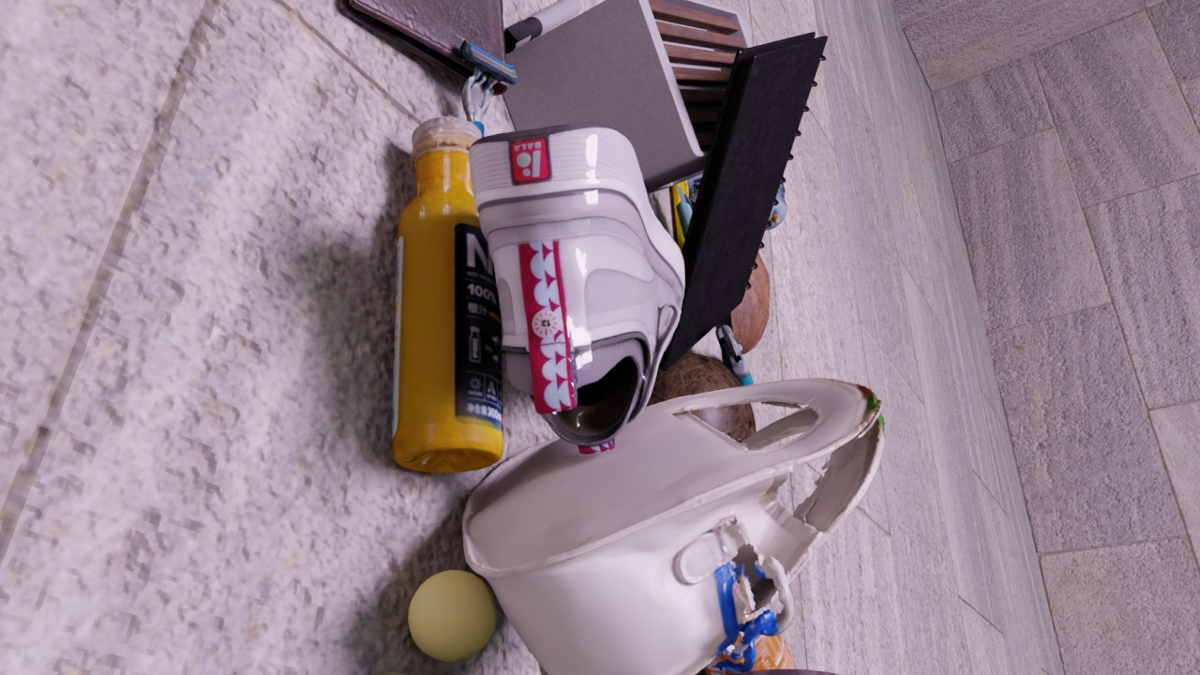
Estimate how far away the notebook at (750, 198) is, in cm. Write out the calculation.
Edge pixels: (780, 40), (688, 350)
Real size ≈ 24.3 cm
Apparent size = sqrt((780 - 688)^2 + (350 - 40)^2) = 323 px
Focal length ≈ 860 px
Distance from the camera = focal length * real size / apparent size = 860 * 24.3 / 323 = 64.7 cm
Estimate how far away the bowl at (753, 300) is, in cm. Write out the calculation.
Edge pixels: (757, 255), (743, 353)
Real size ≈ 9.6 cm
Apparent size = sqrt((757 - 743)^2 + (353 - 255)^2) = 99 px
Distance from the camera = focal length * real size / apparent size = 860 * 9.6 / 99 = 83.4 cm
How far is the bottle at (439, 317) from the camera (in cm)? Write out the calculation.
Edge pixels: (448, 115), (445, 474)
Real size ≈ 18.5 cm
Apparent size = sqrt((448 - 445)^2 + (474 - 115)^2) = 359 px
Distance from the camera = focal length * real size / apparent size = 860 * 18.5 / 359 = 44.3 cm
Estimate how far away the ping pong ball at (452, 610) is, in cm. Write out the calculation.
Edge pixels: (452, 570), (452, 662)
Real size ≈ 4.2 cm
Apparent size = 662 - 570 = 92 px
Distance from the camera = focal length * real size / apparent size = 860 * 4.2 / 92 = 39.3 cm
